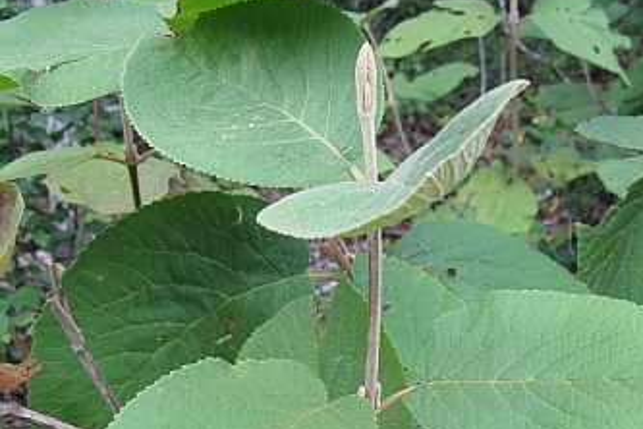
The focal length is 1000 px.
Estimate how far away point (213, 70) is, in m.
0.33
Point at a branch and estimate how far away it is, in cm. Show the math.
Location: (80, 343)
Opposite edges: (51, 267), (114, 412)
Apparent size = √((114 - 51)² + (412 - 267)²) = 158 px
Real size ≈ 5.1 cm
Distance from the camera = focal length · real size / apparent size = 1000 · 5.1 / 158 = 32.3 cm
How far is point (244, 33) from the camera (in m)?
0.33
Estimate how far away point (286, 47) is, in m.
0.34
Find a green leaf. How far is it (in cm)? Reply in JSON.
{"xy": [572, 381], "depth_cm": 30.7}
